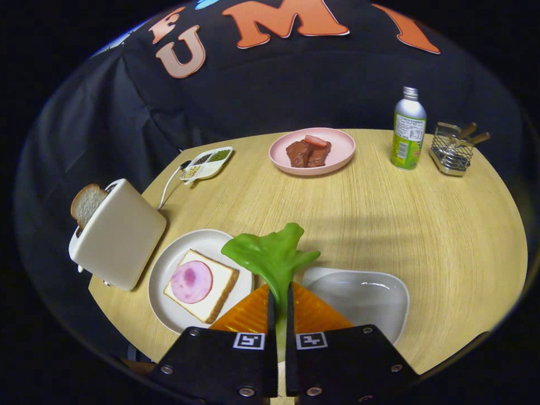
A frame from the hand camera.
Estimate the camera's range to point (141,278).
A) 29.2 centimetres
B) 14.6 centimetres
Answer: A
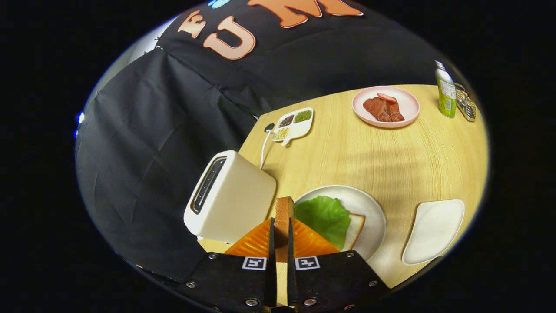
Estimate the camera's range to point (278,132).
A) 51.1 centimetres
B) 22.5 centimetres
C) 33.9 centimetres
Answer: A
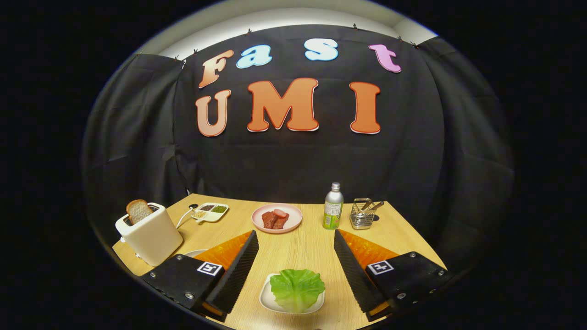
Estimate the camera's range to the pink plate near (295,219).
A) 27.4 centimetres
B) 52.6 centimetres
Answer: B
